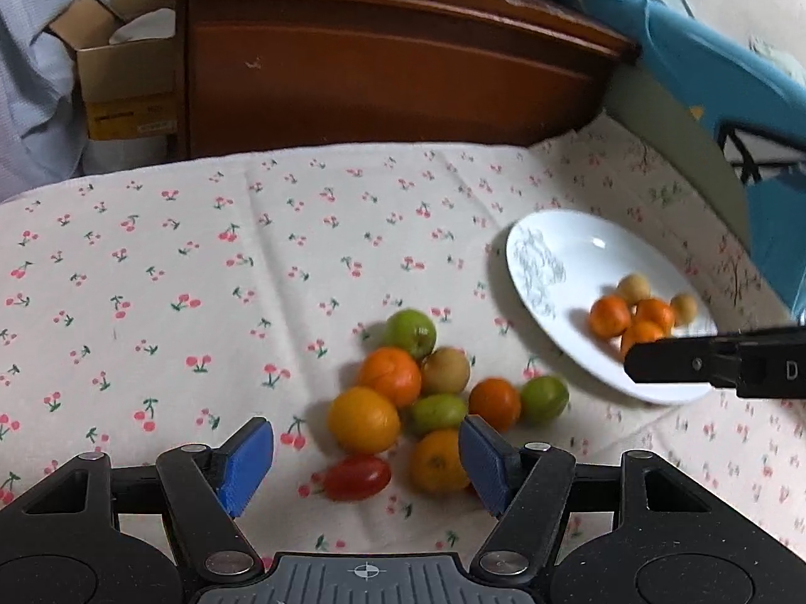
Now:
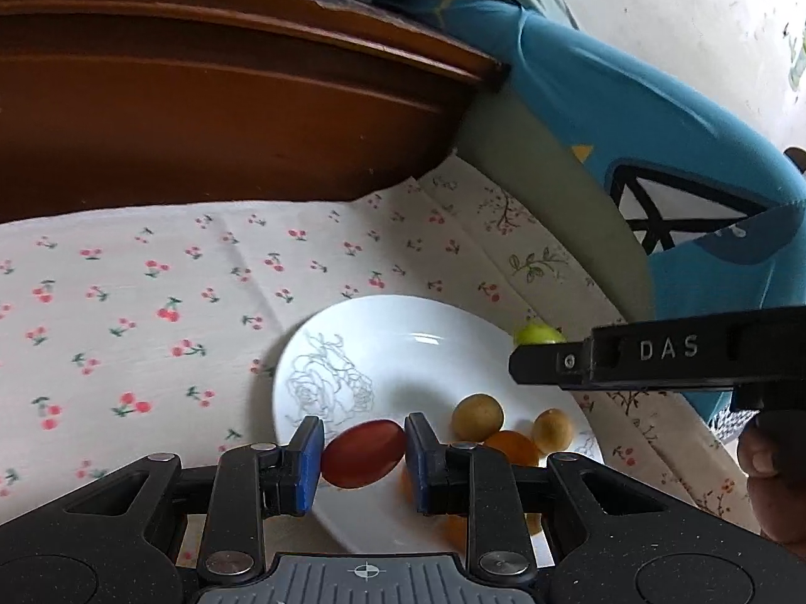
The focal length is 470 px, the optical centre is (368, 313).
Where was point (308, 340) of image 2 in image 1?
[521, 232]
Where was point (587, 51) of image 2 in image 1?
[697, 36]
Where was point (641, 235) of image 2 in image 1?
[739, 172]
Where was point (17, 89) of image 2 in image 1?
[276, 52]
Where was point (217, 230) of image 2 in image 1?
[440, 161]
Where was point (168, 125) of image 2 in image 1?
[396, 84]
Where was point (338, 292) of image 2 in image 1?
[532, 207]
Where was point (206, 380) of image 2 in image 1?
[457, 253]
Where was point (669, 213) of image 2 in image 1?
[757, 156]
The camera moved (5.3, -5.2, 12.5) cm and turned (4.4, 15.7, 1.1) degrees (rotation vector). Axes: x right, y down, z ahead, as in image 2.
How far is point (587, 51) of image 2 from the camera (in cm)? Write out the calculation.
Same point in image 1: (697, 36)
Lens distortion: too large to triangulate
Estimated depth: about 29.1 cm
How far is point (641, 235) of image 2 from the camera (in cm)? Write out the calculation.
Same point in image 1: (739, 172)
Lens distortion: too large to triangulate
Estimated depth: about 26.3 cm
